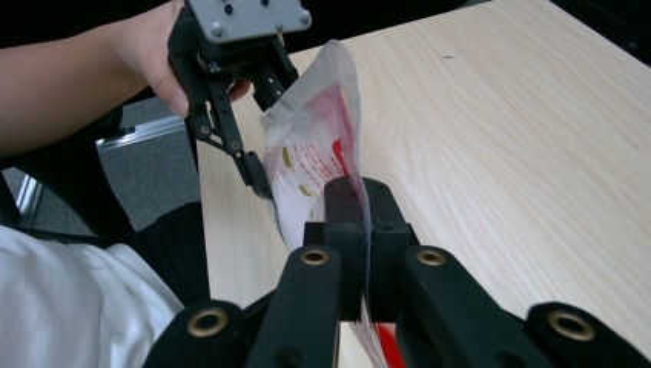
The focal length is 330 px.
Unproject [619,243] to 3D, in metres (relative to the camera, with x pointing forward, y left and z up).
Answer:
(0.310, -0.276, -0.056)

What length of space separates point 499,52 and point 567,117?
142 mm

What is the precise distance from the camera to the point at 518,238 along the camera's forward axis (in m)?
0.323

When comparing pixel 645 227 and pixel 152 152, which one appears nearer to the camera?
pixel 645 227

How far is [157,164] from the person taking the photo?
123.7 cm

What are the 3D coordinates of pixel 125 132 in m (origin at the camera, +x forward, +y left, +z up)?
(1.326, 0.798, 0.205)

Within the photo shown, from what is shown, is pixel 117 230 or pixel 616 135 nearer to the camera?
pixel 616 135

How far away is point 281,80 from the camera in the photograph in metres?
0.249

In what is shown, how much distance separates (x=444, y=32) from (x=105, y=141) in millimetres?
1337

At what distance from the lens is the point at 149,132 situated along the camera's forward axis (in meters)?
1.315

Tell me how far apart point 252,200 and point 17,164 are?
292 mm

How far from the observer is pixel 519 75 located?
1.476 feet

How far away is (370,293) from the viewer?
81mm

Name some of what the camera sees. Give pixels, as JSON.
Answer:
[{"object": "thin film", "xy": [315, 154]}]

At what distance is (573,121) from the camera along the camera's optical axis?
39.6 cm

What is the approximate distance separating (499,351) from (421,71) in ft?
1.573

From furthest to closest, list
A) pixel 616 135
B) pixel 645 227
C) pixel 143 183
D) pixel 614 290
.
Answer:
pixel 143 183 → pixel 616 135 → pixel 645 227 → pixel 614 290

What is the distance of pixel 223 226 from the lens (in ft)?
1.199
